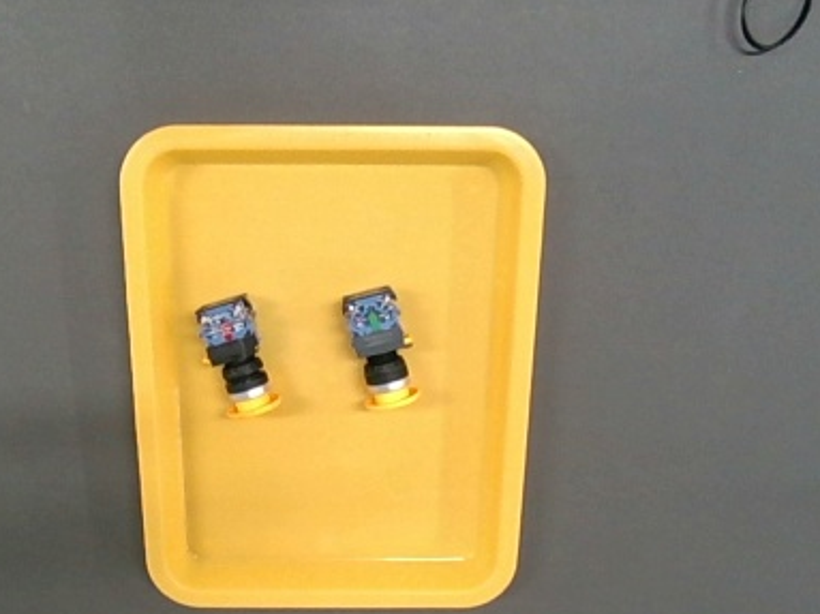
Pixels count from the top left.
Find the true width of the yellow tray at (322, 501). 10.3 inches
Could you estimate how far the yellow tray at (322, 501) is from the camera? 23.8 inches
